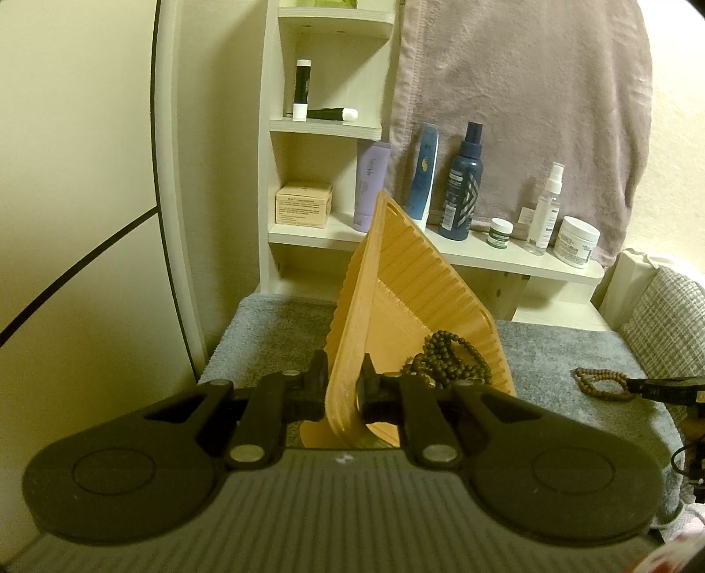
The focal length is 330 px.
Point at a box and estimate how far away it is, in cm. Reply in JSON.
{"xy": [302, 203], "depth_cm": 38.6}
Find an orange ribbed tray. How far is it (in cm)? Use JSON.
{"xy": [402, 293], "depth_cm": 33.8}
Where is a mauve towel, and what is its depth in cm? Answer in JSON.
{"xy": [554, 78], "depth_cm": 31.3}
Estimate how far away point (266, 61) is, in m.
0.278
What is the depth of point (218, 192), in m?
0.462
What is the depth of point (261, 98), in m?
0.298
